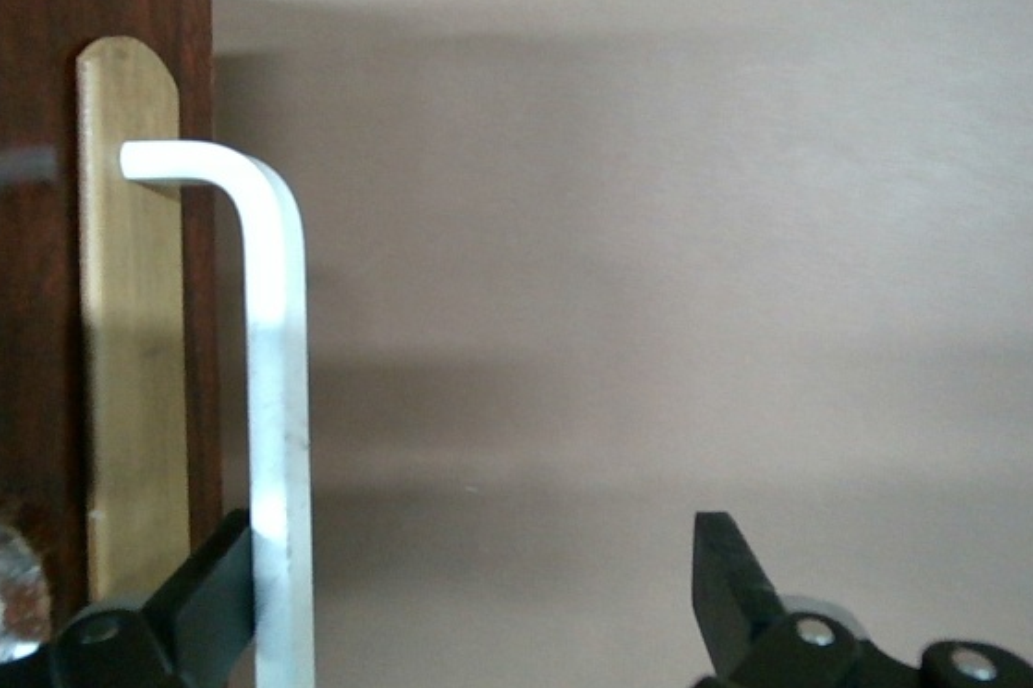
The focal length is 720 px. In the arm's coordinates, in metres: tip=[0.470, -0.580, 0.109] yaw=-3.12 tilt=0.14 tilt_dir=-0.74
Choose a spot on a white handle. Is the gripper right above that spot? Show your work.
White handle: pixel (267, 208)
Spot straight below the gripper: (535, 441)
Error right in the image ≈ -0.034 m
Error up in the image ≈ 0.077 m
Image right, in the arm's axes = (cos(yaw), sin(yaw)) = (cos(-3.12), sin(-3.12)) = (-1.000, -0.022)
Image up, in the arm's axes = (-sin(yaw), cos(yaw)) = (0.022, -1.000)
Move = error right × image right + error up × image up = -0.034 × (-1.000, -0.022) + 0.077 × (0.022, -1.000) = (0.036, -0.076) m
New position = tip + move = (0.470, -0.580) + (0.036, -0.076) = (0.506, -0.656) m
Distance to move = √(0.036² + (-0.076)²) = 0.084 m
Lined up (within 0.02 m)? 0.084 ≥ 0.02, so no
